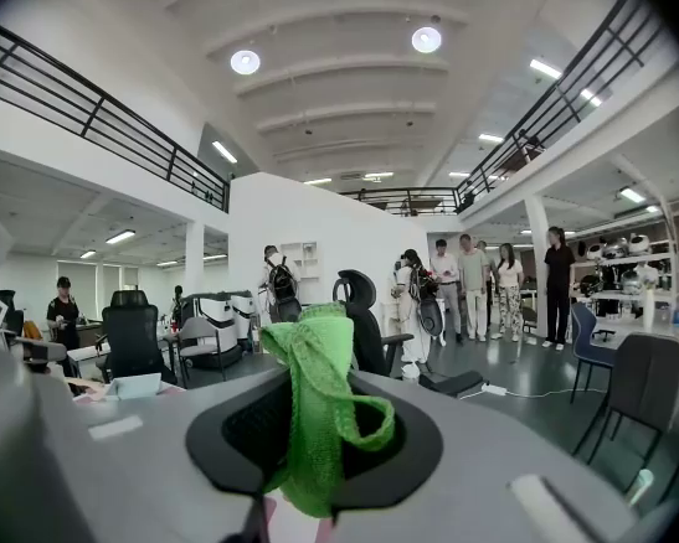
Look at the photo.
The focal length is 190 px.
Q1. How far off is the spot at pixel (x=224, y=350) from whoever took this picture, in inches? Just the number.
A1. 83.3

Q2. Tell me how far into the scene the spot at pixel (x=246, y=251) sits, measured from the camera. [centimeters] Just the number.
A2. 335.3

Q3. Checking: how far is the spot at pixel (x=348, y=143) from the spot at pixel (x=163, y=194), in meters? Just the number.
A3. 5.515

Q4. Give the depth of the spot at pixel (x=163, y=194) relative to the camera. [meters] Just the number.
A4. 1.944

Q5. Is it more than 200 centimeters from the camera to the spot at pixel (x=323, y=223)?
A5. yes

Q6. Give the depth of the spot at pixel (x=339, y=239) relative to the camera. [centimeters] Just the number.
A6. 328.2

